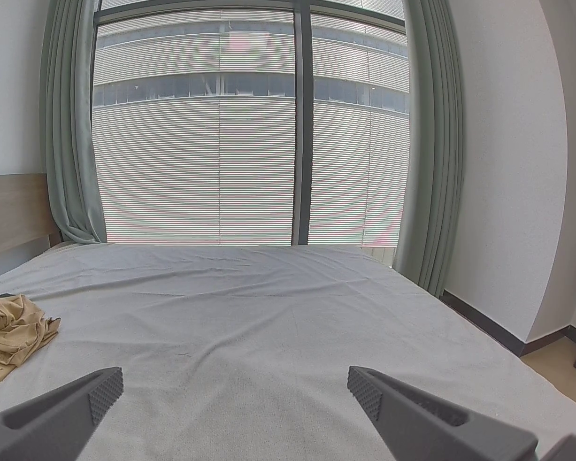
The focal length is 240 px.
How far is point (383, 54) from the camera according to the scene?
146.4 centimetres

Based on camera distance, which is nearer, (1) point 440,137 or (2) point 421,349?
(2) point 421,349

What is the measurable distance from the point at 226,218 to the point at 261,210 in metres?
0.235

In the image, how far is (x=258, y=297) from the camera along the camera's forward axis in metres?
0.788

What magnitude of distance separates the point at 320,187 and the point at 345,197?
0.578 ft

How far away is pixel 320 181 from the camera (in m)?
1.520

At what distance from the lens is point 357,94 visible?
1.469m

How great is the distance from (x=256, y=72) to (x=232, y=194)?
799 mm

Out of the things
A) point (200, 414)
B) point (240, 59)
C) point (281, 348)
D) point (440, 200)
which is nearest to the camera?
point (200, 414)

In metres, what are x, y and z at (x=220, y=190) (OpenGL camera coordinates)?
(-0.416, 0.255, -1.476)

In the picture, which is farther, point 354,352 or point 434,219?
point 434,219

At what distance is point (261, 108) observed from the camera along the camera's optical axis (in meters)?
1.449

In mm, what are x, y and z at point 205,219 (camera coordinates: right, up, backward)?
(-517, 74, -1484)

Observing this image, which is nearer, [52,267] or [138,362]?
[138,362]

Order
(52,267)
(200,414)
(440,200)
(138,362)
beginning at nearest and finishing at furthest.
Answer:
(200,414)
(138,362)
(52,267)
(440,200)

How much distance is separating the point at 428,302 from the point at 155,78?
183.4cm

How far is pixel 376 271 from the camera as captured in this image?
1.131 metres

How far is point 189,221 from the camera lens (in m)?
1.459

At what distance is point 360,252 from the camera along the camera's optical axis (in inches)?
55.82

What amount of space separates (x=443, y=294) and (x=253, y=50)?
7.018 feet

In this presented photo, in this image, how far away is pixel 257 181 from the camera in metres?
1.528

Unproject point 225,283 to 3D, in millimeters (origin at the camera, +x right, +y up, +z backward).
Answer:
(-230, -198, -876)

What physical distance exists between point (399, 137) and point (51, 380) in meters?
1.986
